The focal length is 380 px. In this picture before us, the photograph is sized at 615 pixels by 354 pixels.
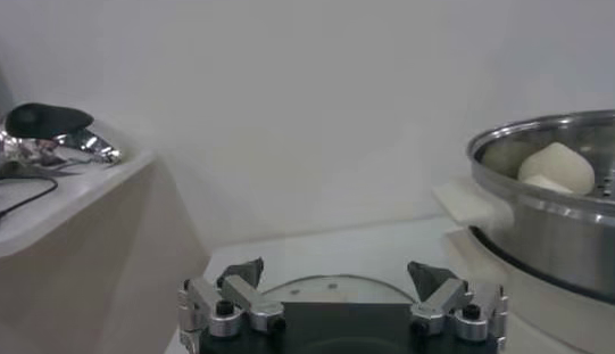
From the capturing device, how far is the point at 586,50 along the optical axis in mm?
580

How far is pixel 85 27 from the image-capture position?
620 mm

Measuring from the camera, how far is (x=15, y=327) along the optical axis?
835 mm

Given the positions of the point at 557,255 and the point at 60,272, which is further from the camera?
the point at 60,272

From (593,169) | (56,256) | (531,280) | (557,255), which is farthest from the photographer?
(56,256)

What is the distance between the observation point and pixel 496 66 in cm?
60.0

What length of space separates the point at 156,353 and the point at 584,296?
2.784 ft

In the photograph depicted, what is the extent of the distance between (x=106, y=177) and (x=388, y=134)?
0.452m

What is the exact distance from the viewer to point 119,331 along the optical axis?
32.51 inches

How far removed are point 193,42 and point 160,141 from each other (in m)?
0.184

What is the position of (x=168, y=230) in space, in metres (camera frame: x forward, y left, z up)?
(0.738, 0.269, -0.104)

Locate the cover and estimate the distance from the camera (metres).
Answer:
(327, 289), 0.541 metres

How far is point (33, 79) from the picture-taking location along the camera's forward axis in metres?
0.653

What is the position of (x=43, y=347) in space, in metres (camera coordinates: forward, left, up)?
(0.851, 0.586, -0.379)

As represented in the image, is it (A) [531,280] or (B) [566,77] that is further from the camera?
(B) [566,77]

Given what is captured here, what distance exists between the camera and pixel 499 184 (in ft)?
0.980

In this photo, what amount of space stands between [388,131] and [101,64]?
499 mm

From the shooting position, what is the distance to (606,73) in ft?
1.937
